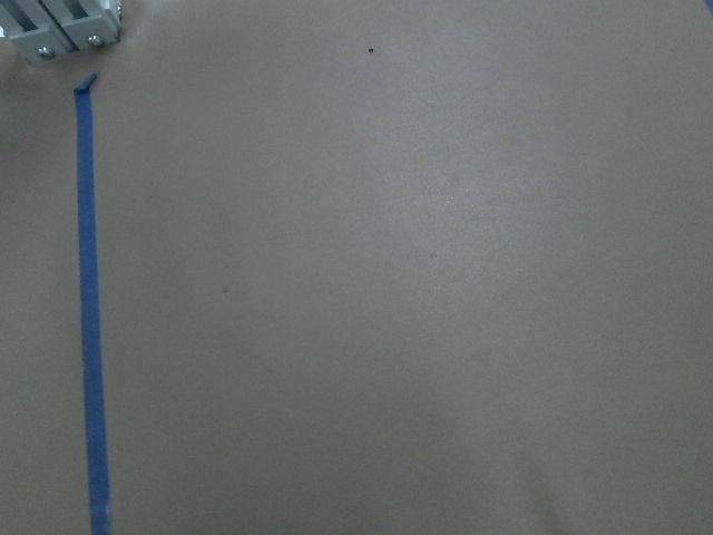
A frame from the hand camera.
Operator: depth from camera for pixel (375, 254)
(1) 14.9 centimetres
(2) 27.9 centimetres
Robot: 2
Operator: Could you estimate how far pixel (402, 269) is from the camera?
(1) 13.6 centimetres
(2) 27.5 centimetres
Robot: 2
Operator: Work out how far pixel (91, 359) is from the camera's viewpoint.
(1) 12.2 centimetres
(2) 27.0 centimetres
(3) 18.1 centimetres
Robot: 2
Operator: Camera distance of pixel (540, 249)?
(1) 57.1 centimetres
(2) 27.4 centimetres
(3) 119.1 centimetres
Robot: 2
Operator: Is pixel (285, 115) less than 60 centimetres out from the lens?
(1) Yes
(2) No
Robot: 1
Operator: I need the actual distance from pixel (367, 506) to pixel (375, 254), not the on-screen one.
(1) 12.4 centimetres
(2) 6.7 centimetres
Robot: 1
